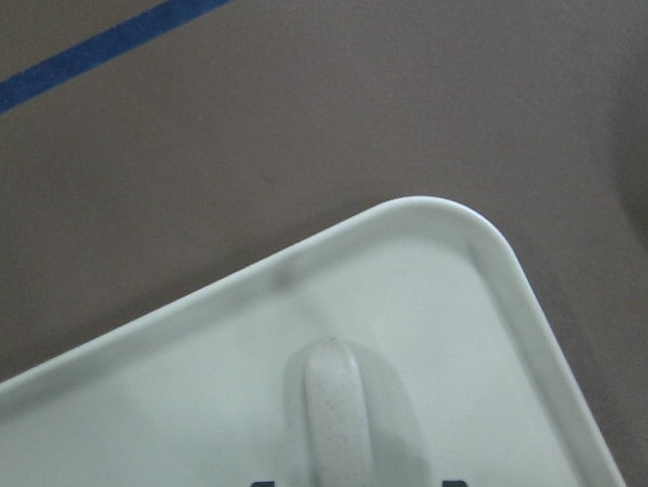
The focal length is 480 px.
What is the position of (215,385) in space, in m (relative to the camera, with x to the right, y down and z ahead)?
(-0.036, 0.047, 0.162)

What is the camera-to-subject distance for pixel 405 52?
0.564 feet

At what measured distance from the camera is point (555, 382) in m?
0.17

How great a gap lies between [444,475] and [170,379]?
0.10 metres

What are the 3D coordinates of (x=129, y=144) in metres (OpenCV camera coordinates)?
(-0.066, -0.034, 0.166)

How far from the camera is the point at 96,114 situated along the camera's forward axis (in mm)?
166

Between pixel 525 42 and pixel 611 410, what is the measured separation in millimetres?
134

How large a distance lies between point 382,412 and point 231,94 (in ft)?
0.40

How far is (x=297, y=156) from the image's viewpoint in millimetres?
168

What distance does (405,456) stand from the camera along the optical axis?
0.534 feet

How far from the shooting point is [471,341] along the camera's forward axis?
0.544ft

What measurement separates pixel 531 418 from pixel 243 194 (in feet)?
0.41

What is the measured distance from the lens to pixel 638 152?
6.85 inches

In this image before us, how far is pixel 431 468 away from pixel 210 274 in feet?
0.33

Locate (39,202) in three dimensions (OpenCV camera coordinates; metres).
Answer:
(-0.096, -0.014, 0.163)

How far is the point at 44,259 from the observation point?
6.39 inches

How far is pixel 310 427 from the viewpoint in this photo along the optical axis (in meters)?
0.16

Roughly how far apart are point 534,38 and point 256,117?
104 mm
